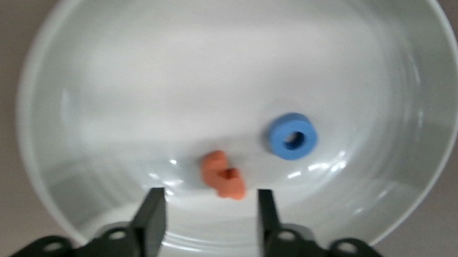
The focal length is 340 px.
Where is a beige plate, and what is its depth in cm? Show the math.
Position in the image: (110, 29)
Edges: (28, 173), (449, 24)
Apparent size = √((449 − 28)² + (173 − 24)²) = 447 px
Actual size ≈ 19.0 cm
Distance = focal length × actual size ÷ apparent size = 340 × 19.0 ÷ 447 = 14.5 cm
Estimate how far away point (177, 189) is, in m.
0.190
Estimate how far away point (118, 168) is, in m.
0.177
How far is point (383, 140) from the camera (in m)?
0.184
